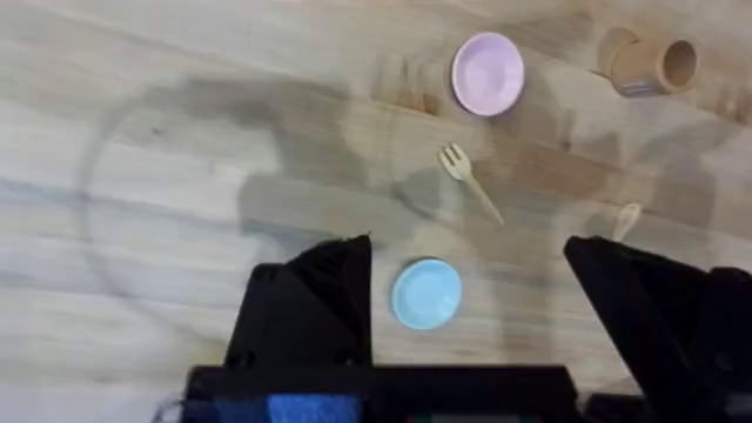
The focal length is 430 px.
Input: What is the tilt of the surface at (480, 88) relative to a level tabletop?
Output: about 4°
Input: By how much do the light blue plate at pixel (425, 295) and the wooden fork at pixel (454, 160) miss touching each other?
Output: about 2.8 inches
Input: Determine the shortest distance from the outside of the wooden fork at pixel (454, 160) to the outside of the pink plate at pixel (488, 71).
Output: about 1.4 inches
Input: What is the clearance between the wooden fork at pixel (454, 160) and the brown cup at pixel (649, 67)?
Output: about 7.2 inches
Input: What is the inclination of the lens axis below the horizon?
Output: about 70°
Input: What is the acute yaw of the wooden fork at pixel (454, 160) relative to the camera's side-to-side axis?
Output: about 44°
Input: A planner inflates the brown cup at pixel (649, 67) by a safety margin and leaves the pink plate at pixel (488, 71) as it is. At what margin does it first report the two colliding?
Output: about 4.4 inches
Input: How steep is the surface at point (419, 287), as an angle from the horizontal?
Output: about 1°
